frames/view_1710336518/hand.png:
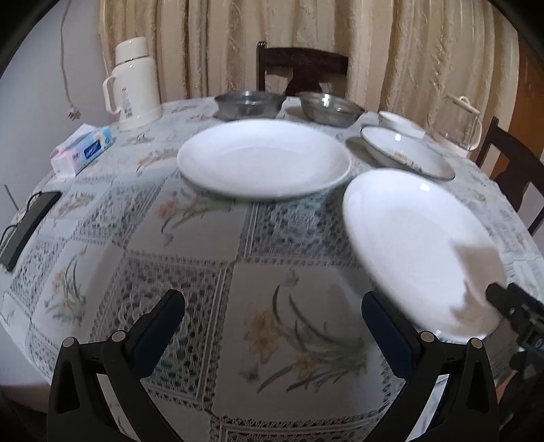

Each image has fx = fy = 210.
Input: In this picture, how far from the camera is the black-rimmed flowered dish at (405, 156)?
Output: 31.0 cm.
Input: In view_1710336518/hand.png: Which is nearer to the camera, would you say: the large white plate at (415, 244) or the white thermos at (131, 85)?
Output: The large white plate.
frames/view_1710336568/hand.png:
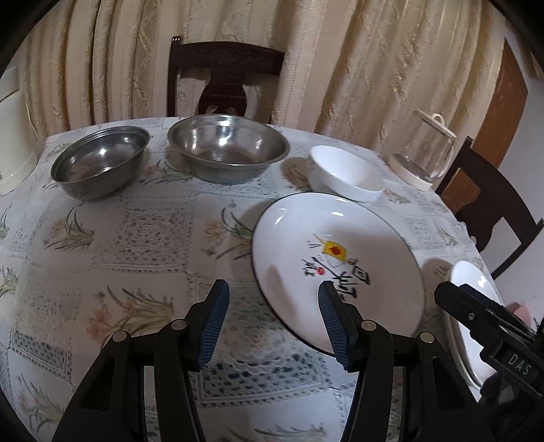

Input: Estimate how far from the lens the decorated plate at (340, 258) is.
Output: 20.4 cm.
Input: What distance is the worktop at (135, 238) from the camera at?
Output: 17.1 cm.
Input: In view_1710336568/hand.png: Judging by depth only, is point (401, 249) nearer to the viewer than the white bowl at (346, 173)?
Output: Yes.
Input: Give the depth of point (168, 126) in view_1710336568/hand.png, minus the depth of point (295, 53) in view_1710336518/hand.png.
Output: -27.2 cm.
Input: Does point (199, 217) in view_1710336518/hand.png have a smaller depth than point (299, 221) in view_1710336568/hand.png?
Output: Yes.
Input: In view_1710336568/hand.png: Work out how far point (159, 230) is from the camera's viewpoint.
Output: 18.4 cm.
